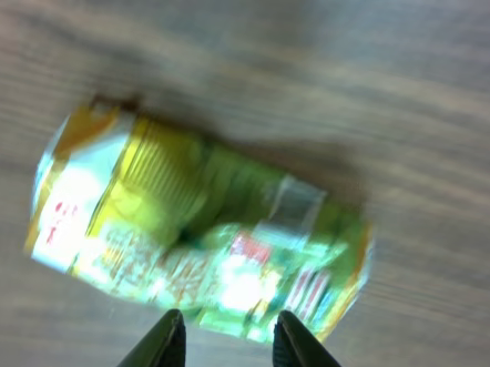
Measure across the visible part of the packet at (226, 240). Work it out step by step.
Actual size ~ 13.6 cm
Endpoints: (37, 171), (358, 289)
Apparent size = sqrt((358 - 37)**2 + (289 - 171)**2) = 342 px
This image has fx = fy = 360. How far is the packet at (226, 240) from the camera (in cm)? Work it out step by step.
Depth = focal length * actual size / apparent size = 360 * 13.6 / 342 = 14.3 cm
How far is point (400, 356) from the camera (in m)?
0.20
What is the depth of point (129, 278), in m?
0.14
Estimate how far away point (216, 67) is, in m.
0.14
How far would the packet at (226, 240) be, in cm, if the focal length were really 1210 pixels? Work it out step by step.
Depth = focal length * actual size / apparent size = 1210 * 13.6 / 342 = 48.1 cm
